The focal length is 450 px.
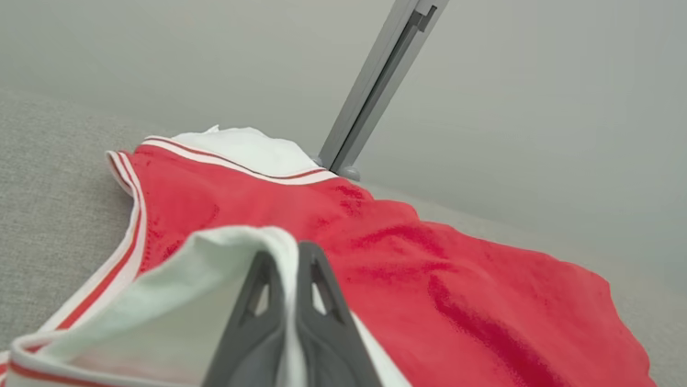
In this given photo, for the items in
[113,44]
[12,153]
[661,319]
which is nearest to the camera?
[12,153]

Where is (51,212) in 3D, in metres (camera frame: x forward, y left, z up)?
(0.223, 0.153, -0.010)

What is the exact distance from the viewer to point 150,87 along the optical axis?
611mm

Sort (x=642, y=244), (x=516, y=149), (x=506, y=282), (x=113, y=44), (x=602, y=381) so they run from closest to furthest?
(x=602, y=381) → (x=506, y=282) → (x=113, y=44) → (x=516, y=149) → (x=642, y=244)

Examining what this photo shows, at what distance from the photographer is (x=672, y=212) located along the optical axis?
95.3 centimetres

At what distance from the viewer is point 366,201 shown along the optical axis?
1.147 feet

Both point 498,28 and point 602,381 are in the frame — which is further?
point 498,28

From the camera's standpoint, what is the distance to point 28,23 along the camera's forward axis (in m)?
0.54

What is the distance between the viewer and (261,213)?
11.51 inches

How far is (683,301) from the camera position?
565mm

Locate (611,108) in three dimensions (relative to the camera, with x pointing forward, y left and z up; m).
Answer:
(0.778, -0.433, 0.138)

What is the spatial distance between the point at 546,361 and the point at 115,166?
0.28 m

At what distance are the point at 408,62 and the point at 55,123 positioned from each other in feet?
1.62

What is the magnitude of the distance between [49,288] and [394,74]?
1.893ft

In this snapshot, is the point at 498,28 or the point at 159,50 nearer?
the point at 159,50

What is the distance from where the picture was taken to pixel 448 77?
2.285ft

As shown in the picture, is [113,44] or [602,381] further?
[113,44]

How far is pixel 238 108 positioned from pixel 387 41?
0.23 meters

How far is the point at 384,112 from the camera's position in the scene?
0.71 metres

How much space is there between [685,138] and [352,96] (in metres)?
0.61

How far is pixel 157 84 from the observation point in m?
0.61

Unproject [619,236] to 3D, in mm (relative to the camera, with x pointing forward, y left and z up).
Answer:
(970, -567, -91)

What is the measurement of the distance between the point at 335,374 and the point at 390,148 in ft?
2.27
